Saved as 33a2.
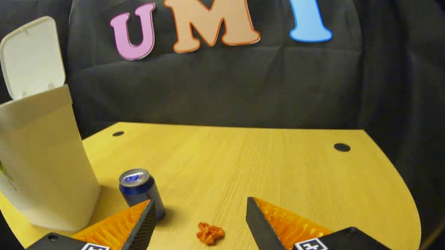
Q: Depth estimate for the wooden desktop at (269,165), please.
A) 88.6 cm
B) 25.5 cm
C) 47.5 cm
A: C
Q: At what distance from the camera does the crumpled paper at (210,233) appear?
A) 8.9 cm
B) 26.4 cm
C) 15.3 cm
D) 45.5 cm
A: B
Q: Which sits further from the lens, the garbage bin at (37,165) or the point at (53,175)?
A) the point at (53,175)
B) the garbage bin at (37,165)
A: A
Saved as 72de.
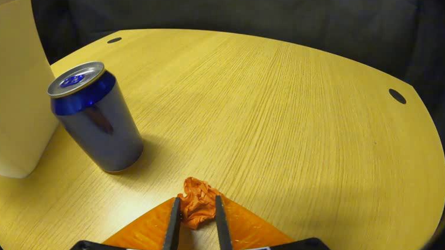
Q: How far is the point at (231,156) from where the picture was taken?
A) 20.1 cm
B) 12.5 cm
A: A
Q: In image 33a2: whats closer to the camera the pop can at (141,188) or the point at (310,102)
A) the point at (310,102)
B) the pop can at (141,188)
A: B
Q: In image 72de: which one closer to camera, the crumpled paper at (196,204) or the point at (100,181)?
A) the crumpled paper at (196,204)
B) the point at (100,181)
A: A
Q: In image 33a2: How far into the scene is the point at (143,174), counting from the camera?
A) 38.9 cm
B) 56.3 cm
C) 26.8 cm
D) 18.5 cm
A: C
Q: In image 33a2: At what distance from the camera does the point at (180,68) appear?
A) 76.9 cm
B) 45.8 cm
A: A
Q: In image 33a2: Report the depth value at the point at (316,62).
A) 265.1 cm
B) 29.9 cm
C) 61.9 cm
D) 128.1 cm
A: C
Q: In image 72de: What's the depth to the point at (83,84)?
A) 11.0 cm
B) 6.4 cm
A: A
